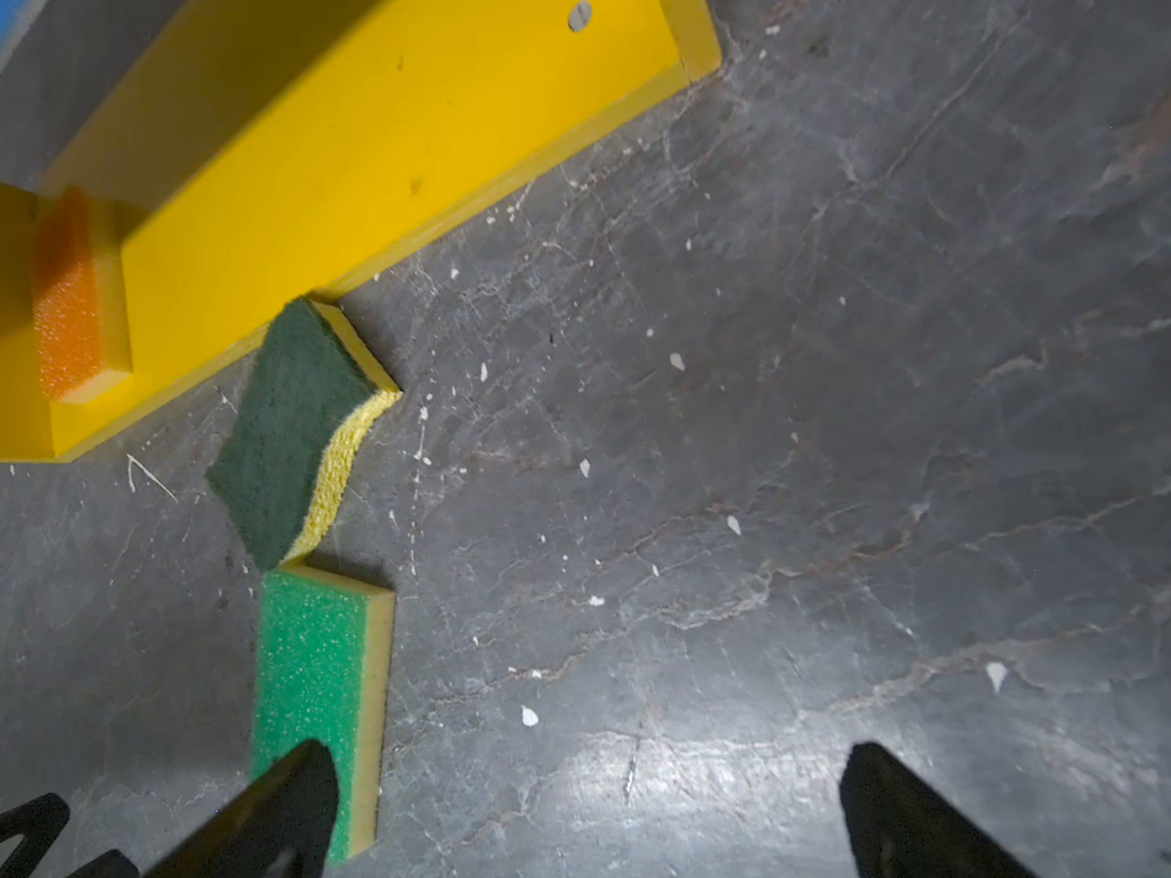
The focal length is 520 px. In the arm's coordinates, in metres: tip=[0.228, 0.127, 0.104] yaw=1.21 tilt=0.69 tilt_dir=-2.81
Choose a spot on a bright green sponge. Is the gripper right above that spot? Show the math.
Bright green sponge: at (326, 615)
Where the gripper would land: (713, 634)
Error right in the image ≈ -0.172 m
Error up in the image ≈ -0.007 m (as if seen from straight overhead; perspective puts the point's pixel above the landing spot)
Image right, in the arm's axes = (cos(yaw), sin(yaw)) = (cos(1.21), sin(1.21)) = (0.353, 0.936)
Image up, in the arm's axes = (-sin(yaw), cos(yaw)) = (-0.936, 0.353)
Move = error right × image right + error up × image up = -0.172 × (0.353, 0.936) + (-0.007) × (-0.936, 0.353) = (-0.054, -0.163) m
Target = tip + move = (0.228, 0.127) + (-0.054, -0.163) = (0.174, -0.036) m
Length of the move = √((-0.054)² + (-0.163)²) = 0.172 m
Lined up (within 0.02 m)? 0.172 ≥ 0.02, so no
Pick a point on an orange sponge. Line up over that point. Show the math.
Orange sponge: at (77, 250)
Where the gripper would land: (713, 634)
Error right in the image ≈ -0.382 m
Error up in the image ≈ 0.186 m
Image right, in the arm's axes = (cos(yaw), sin(yaw)) = (cos(1.21), sin(1.21)) = (0.353, 0.936)
Image up, in the arm's axes = (-sin(yaw), cos(yaw)) = (-0.936, 0.353)
Move = error right × image right + error up × image up = -0.382 × (0.353, 0.936) + 0.186 × (-0.936, 0.353) = (-0.309, -0.292) m
Target = tip + move = (0.228, 0.127) + (-0.309, -0.292) = (-0.081, -0.165) m
Length of the move = √((-0.309)² + (-0.292)²) = 0.425 m
Lined up before moving (within 0.02 m)? 0.425 ≥ 0.02, so no
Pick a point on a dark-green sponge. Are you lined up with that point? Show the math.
Dark-green sponge: at (321, 390)
Where the gripper would land: (713, 634)
Error right in the image ≈ -0.170 m
Error up in the image ≈ 0.089 m
Image right, in the arm's axes = (cos(yaw), sin(yaw)) = (cos(1.21), sin(1.21)) = (0.353, 0.936)
Image up, in the arm's axes = (-sin(yaw), cos(yaw)) = (-0.936, 0.353)
Move = error right × image right + error up × image up = -0.170 × (0.353, 0.936) + 0.089 × (-0.936, 0.353) = (-0.143, -0.128) m
Target = tip + move = (0.228, 0.127) + (-0.143, -0.128) = (0.085, -0.001) m
Length of the move = √((-0.143)² + (-0.128)²) = 0.192 m
Lined up (within 0.02 m)? 0.192 ≥ 0.02, so no
